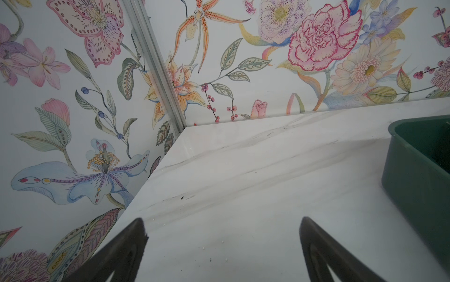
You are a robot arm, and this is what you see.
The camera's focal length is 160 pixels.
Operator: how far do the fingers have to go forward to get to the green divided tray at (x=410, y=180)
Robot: 2.6 inches
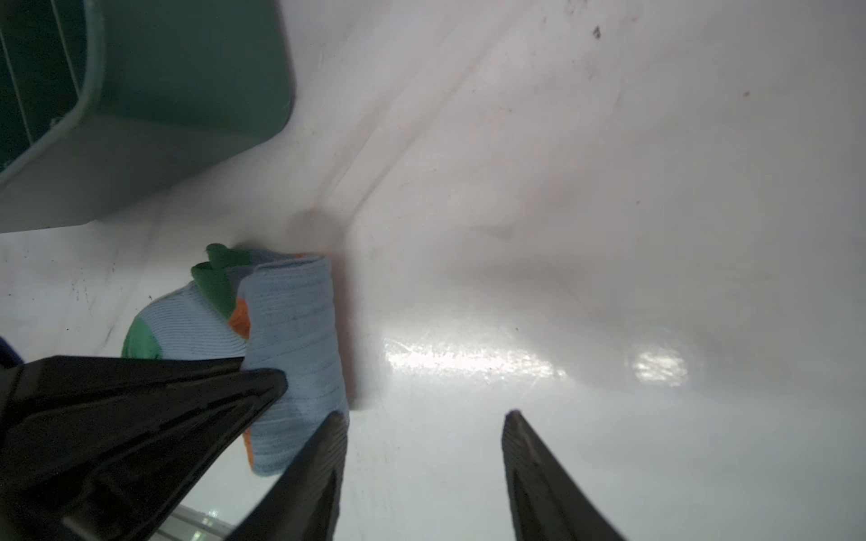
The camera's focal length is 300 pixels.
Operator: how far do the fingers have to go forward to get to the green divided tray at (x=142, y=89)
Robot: 2.2 inches
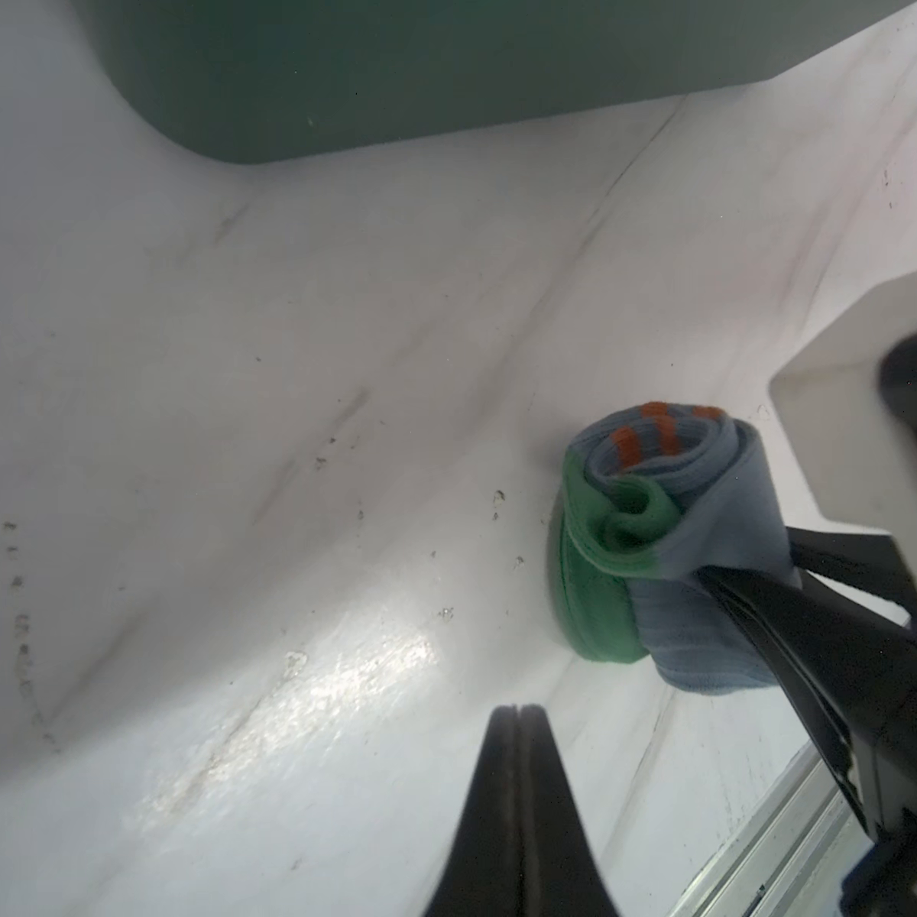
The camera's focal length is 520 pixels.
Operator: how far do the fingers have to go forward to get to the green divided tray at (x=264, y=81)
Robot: 2.0 inches
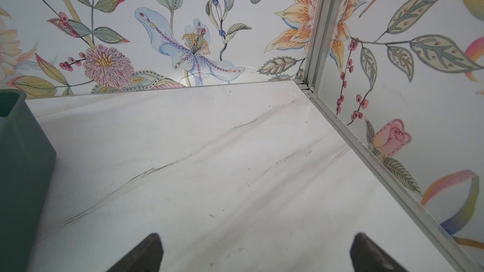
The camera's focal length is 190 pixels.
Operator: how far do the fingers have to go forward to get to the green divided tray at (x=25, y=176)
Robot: 3.7 inches
